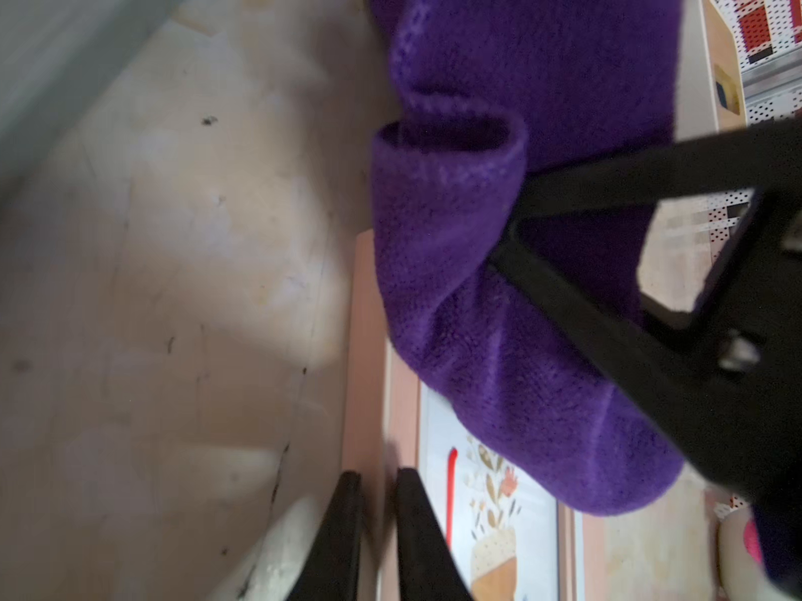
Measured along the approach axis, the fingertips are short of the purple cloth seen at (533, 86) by 0.9in.
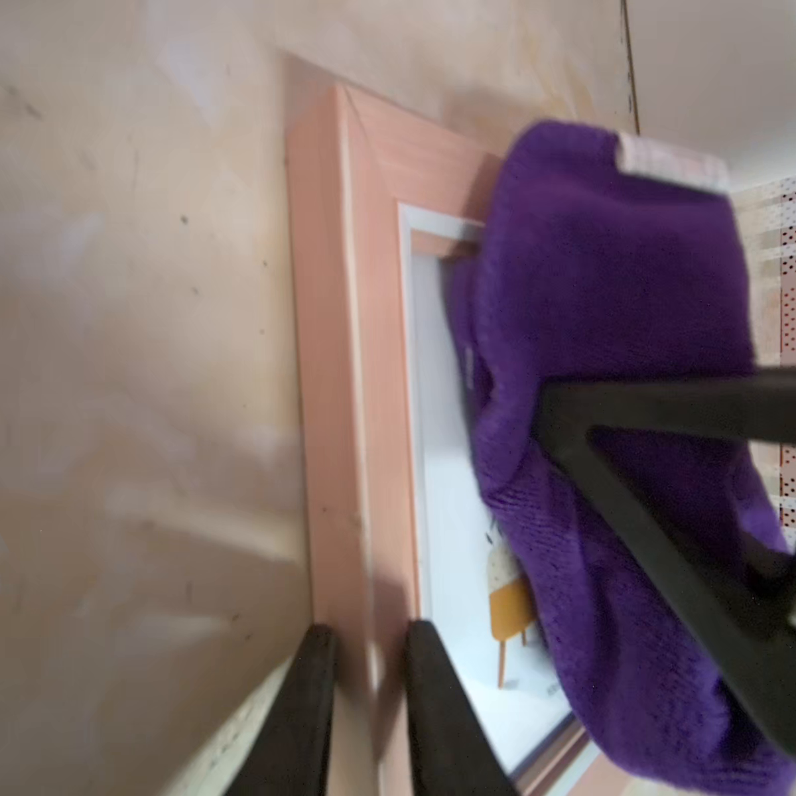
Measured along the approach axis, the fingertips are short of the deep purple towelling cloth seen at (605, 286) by 1.6in.
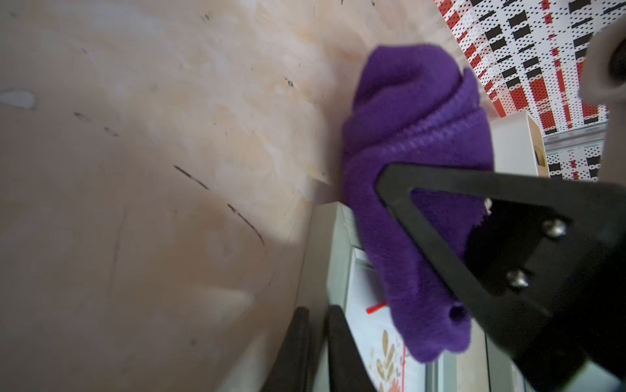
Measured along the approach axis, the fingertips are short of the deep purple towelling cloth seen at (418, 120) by 2.0in.
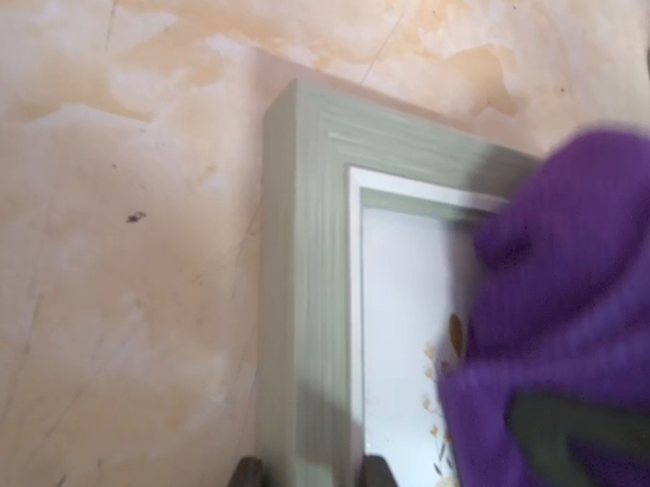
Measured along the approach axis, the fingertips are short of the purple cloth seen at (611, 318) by 0.7in.
